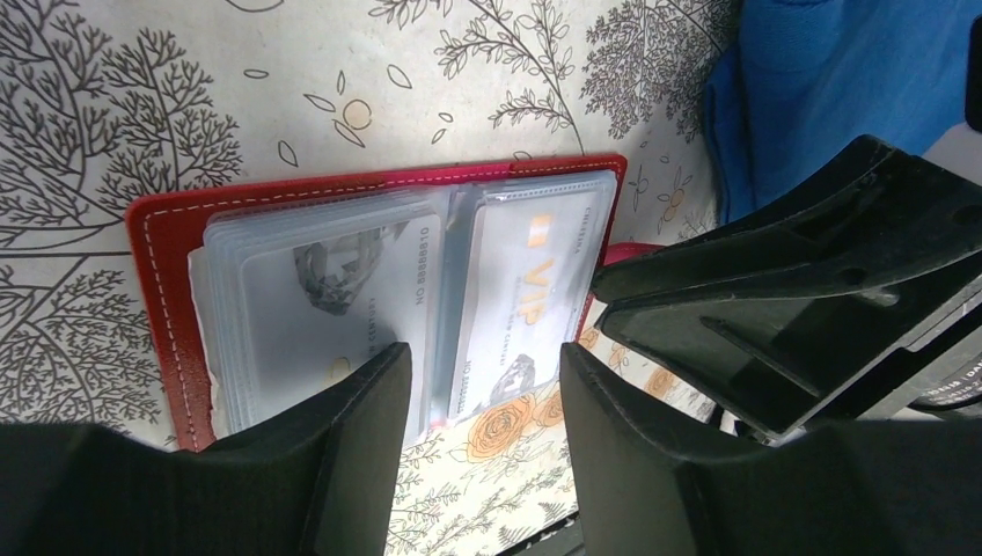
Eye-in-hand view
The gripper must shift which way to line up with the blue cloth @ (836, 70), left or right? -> Right, judging by the image.
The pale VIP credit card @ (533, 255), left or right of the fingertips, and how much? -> Something like 0.6 in to the right.
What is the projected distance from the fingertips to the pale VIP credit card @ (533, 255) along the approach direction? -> 1.3 in more.
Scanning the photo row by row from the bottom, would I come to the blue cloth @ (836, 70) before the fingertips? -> No.
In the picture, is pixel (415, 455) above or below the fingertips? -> In the picture, pixel (415, 455) is below the fingertips.
